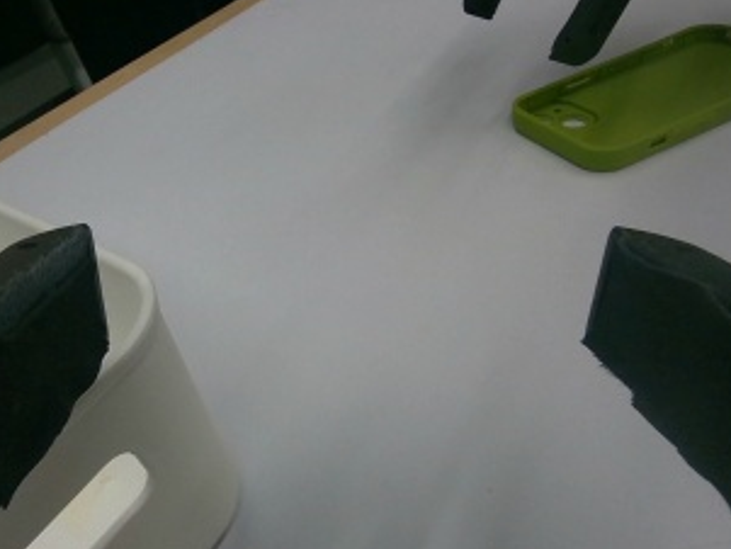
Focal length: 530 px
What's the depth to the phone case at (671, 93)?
around 32 cm
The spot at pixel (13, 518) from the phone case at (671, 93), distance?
around 37 cm
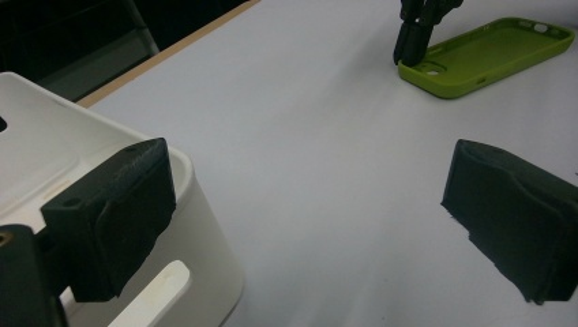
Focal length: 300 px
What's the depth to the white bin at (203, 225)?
around 12 cm
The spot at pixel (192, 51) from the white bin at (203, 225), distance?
around 43 cm
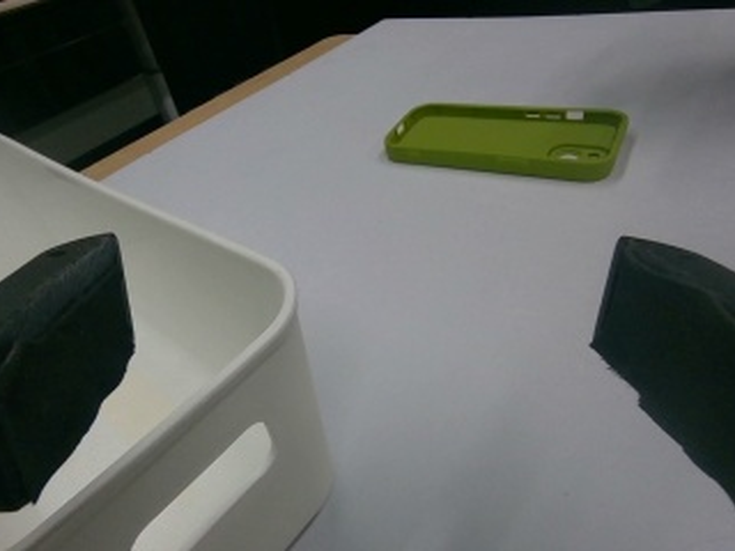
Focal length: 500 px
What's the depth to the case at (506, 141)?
around 36 cm
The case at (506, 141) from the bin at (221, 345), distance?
around 26 cm
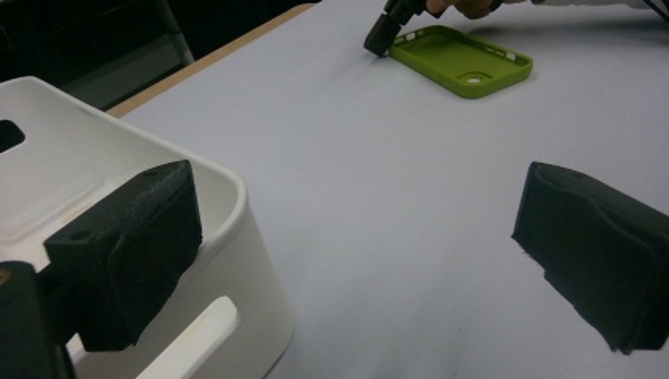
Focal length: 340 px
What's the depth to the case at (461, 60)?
around 36 cm
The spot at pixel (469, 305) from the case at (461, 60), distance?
around 28 cm
